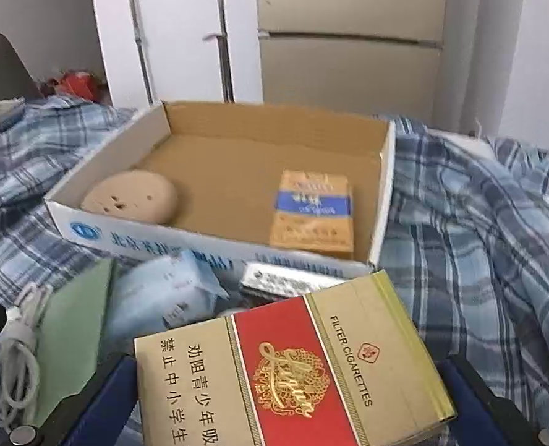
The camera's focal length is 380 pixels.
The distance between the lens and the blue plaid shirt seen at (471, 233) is 26.0 centimeters.
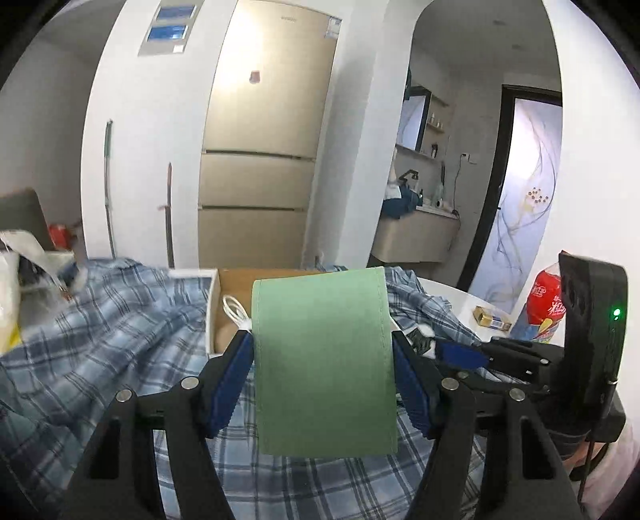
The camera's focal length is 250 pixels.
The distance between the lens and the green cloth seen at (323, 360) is 11.0 centimeters.
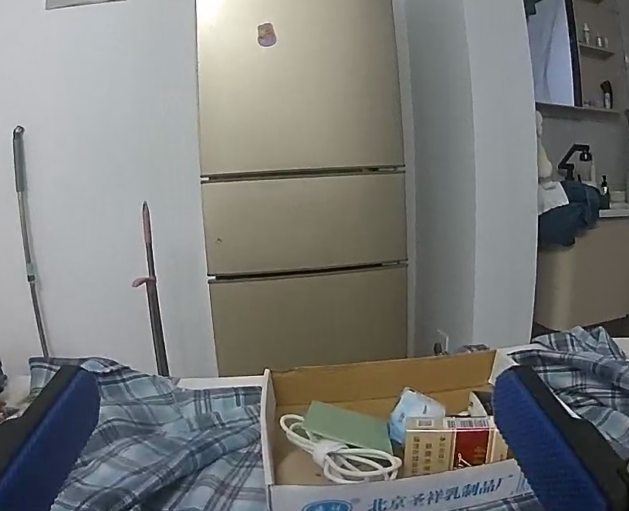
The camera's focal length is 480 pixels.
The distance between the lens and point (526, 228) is 140.9 centimeters.
